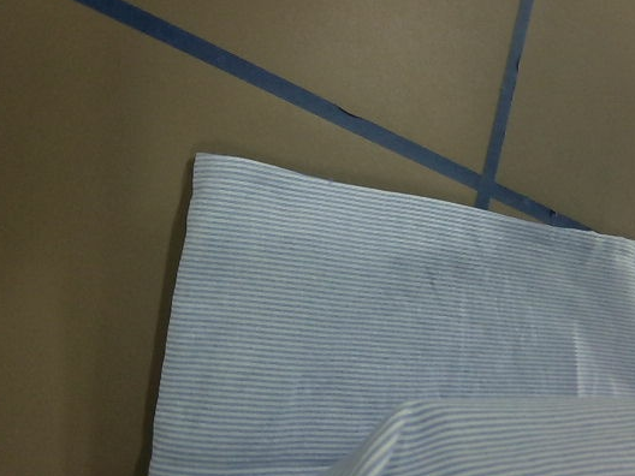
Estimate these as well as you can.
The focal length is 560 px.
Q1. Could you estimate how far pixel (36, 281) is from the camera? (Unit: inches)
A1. Somewhere near 8.9 in.

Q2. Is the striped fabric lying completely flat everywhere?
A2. No, part of it is raised or folded over near the bottom of the photo.

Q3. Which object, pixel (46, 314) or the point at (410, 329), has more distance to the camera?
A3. Probably the point at (410, 329).

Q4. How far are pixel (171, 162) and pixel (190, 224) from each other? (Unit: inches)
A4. Just about 1.2 in.

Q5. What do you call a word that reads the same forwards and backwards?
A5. A palindrome

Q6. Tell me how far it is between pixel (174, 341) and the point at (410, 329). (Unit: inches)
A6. roughly 4.7 in

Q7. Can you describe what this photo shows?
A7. A piece of pale cloth with thin blue and white stripes lies on a brown surface. Part of the cloth is raised or folded over near the bottom of the photo. Dark blue lines cross the brown surface behind it.

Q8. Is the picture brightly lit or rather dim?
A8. The picture is rather dim.

